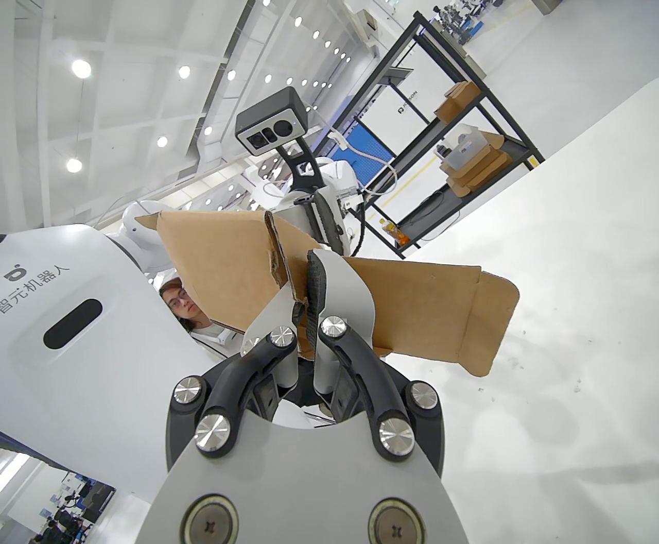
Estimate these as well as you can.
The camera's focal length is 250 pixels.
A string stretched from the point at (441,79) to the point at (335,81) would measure 11.4 ft.
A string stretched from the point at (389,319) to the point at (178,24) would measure 14.8 ft.
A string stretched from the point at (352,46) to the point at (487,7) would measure 9.1 ft.
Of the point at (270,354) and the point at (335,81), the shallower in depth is the point at (270,354).
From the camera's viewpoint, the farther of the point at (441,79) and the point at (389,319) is the point at (441,79).
